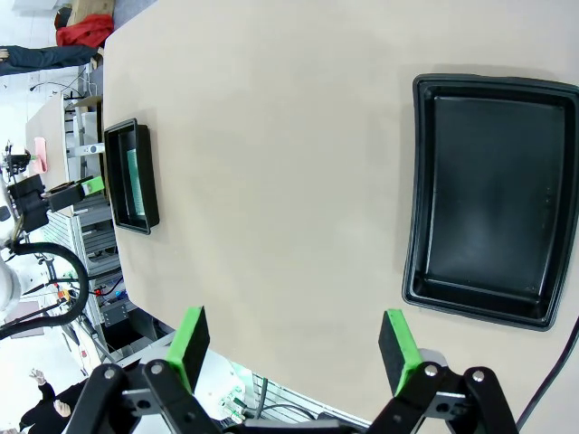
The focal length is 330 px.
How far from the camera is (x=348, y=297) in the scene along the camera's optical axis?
0.34 m

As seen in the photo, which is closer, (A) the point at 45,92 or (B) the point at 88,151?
(B) the point at 88,151

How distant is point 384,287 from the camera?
31.0 centimetres

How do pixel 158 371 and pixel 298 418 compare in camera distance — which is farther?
pixel 298 418

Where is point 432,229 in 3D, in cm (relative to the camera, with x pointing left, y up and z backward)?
(-12.7, -0.3, -26.6)

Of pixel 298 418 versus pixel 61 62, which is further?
pixel 61 62

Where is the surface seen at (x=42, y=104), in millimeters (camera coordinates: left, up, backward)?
(2296, 1133, -2225)

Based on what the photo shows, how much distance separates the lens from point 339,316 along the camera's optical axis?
34.9 cm

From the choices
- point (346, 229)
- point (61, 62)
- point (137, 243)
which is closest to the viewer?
point (346, 229)

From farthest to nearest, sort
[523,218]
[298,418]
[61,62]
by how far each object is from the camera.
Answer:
1. [61,62]
2. [298,418]
3. [523,218]

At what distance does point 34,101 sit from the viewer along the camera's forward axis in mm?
2155

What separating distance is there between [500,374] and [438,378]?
256 millimetres

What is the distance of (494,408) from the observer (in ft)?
0.22

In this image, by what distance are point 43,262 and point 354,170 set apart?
1.61 metres

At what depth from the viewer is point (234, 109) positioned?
36.6 centimetres

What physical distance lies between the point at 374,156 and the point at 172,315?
478 mm

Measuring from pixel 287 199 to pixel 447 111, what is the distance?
7.49 inches

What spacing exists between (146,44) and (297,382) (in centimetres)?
57.9

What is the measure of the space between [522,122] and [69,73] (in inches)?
134.86

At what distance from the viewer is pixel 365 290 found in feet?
1.06

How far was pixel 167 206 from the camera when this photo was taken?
0.49 metres

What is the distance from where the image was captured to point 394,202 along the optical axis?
0.933 ft

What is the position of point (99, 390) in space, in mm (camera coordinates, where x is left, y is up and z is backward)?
(58, -50, -78)
